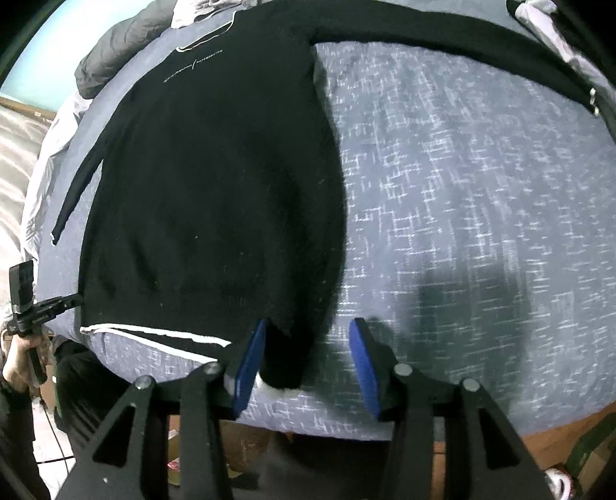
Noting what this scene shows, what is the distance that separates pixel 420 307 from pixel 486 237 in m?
0.063

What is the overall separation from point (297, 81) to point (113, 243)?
0.984 ft

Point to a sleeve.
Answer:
[442, 34]

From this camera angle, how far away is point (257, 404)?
0.509 feet

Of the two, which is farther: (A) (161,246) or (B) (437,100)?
(A) (161,246)

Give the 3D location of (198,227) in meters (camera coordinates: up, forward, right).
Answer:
(0.031, 0.192, -0.096)

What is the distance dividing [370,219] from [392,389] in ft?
0.358

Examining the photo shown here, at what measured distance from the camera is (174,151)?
226 mm

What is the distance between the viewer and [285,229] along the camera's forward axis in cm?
16.1

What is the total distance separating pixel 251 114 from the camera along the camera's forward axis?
0.195m

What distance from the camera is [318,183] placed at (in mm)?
165

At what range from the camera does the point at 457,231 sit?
125mm

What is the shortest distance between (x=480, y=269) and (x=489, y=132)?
116mm

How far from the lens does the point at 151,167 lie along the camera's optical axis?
9.40 inches

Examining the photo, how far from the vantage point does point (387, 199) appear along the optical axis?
14.9 centimetres

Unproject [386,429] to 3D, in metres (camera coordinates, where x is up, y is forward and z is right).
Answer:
(-0.109, 0.121, 0.052)

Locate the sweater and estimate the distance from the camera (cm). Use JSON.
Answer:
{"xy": [216, 184], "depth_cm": 19.4}

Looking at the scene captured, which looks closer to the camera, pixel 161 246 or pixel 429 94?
pixel 429 94

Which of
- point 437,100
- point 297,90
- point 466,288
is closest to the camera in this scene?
point 466,288
